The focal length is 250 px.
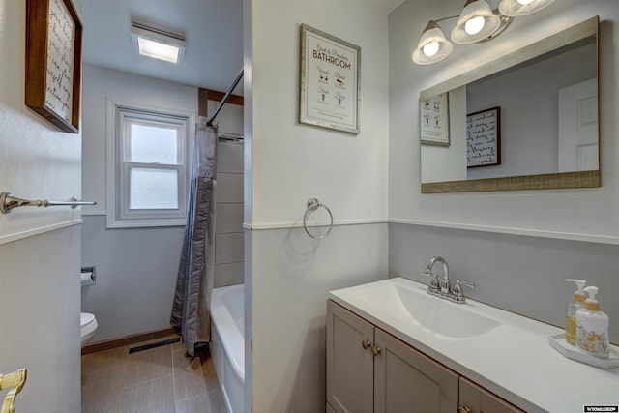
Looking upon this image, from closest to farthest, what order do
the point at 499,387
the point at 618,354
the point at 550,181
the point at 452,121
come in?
the point at 499,387 < the point at 618,354 < the point at 550,181 < the point at 452,121

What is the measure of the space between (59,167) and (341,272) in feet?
4.37

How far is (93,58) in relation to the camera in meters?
2.07

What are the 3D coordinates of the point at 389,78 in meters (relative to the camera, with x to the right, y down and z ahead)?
(0.49, -0.78, 1.54)

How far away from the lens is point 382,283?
136 centimetres

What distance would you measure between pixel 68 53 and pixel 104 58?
4.76 ft

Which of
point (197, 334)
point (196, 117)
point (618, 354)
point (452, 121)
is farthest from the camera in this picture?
point (196, 117)

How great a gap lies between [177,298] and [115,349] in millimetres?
615

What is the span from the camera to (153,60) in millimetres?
2102

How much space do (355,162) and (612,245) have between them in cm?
102

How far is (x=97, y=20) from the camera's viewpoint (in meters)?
1.66

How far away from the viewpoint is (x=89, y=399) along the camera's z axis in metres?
1.68

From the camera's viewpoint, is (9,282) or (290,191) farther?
(290,191)

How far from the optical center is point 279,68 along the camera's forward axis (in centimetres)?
120

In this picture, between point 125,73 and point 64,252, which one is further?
point 125,73

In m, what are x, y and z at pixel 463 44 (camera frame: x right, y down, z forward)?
(0.72, -0.75, 1.18)

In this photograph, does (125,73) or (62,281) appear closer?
(62,281)

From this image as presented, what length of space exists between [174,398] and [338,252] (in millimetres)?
1531

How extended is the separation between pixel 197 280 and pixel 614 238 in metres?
2.39

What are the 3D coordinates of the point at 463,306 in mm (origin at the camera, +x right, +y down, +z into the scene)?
(664, 429, 1089)

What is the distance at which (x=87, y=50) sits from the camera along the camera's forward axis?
6.43 ft

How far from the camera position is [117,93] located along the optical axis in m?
2.28

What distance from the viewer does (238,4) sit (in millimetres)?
1543
